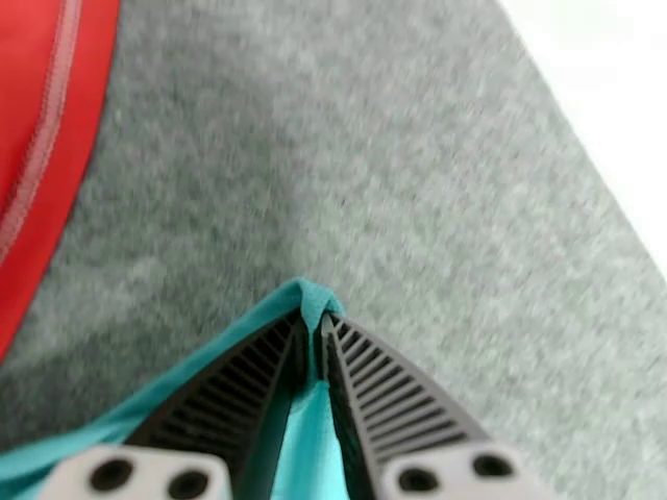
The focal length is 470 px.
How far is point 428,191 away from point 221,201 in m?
0.086

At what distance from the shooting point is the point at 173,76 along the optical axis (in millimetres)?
162

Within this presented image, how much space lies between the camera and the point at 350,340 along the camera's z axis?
11.6 cm

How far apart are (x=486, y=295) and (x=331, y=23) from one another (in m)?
0.128

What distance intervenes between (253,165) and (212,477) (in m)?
0.119

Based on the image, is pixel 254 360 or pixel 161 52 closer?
pixel 254 360

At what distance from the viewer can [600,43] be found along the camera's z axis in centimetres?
22.6

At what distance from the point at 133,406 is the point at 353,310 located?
0.264 ft

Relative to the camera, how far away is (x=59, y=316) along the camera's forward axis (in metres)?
0.143

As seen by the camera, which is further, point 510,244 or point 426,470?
point 510,244

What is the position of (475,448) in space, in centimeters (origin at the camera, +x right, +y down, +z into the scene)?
(2.5, 3.4, 8.0)

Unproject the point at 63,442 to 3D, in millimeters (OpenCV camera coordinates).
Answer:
(-75, 56, 135)

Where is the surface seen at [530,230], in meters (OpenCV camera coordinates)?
(0.092, -0.007, 0.214)

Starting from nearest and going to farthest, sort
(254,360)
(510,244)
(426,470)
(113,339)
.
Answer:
(426,470) < (254,360) < (113,339) < (510,244)

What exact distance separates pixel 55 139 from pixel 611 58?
0.792ft

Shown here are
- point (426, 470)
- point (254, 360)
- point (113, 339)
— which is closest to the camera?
point (426, 470)

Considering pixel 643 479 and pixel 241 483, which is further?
pixel 643 479

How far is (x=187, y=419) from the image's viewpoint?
0.088m

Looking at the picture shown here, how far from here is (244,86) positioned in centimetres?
17.1

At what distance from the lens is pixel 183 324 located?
0.513ft

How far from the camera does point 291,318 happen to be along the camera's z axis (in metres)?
0.129

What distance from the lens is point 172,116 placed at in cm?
16.1

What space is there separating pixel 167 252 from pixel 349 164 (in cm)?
7.6
